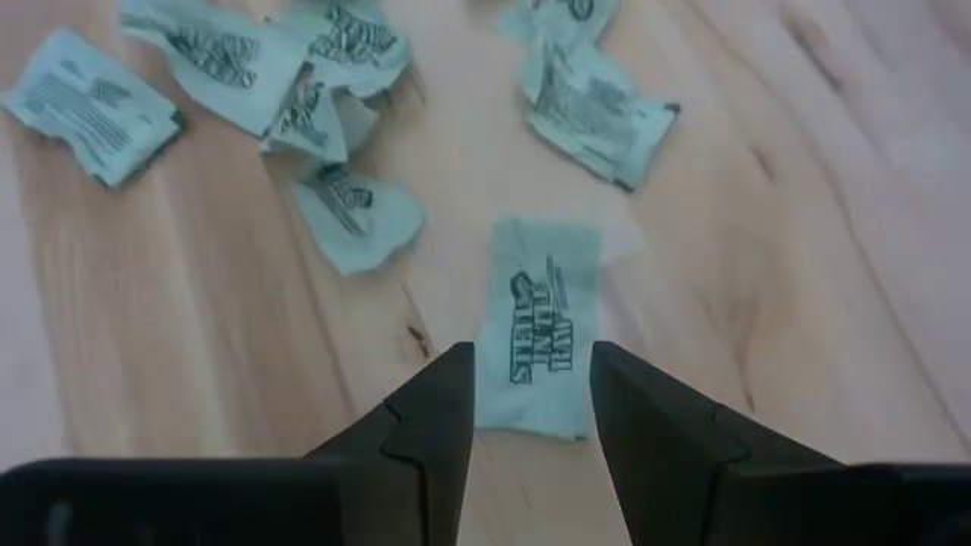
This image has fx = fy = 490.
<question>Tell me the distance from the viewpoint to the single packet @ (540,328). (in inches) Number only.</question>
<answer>5.6</answer>
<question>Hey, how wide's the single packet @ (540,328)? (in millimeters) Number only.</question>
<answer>32</answer>
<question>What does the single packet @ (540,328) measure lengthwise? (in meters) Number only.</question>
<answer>0.061</answer>
